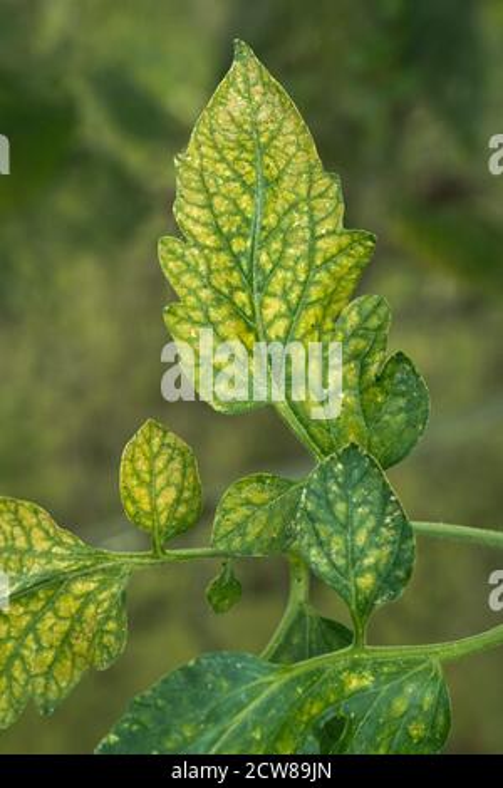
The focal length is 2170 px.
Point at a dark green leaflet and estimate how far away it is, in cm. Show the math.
Location: (285, 706)
Opposite edges: (114, 726), (446, 699)
Span in pixels = √((446 - 114)² + (726 - 699)²) = 333 px
Physical span ≈ 6.1 cm
Distance = focal length · physical span / span in pixels = 2170 · 6.1 / 333 = 39.8 cm
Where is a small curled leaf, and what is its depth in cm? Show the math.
Location: (160, 483)
Opposite edges: (150, 419), (168, 539)
Span in pixels = √((168 - 150)² + (539 - 419)²) = 121 px
Physical span ≈ 2.4 cm
Distance = focal length · physical span / span in pixels = 2170 · 2.4 / 121 = 43.0 cm
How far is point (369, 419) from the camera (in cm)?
42.4
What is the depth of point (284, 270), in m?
0.421
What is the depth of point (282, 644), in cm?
43.5
